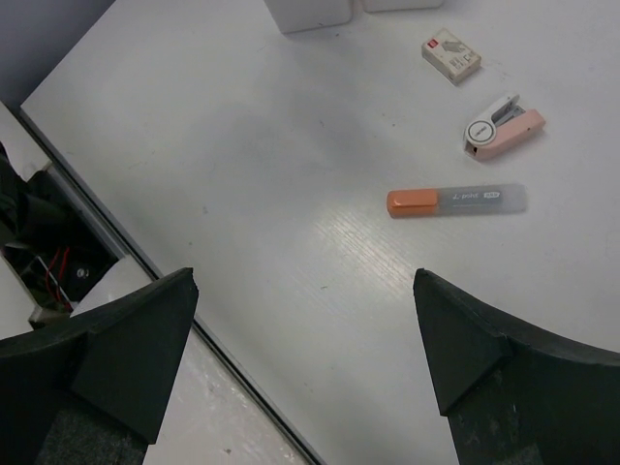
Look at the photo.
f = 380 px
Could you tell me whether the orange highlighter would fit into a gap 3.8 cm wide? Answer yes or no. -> Yes.
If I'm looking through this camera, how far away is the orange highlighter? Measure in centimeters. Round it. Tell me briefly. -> Depth: 33 cm.
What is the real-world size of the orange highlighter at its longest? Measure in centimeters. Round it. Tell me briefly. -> Roughly 12 cm at its longest.
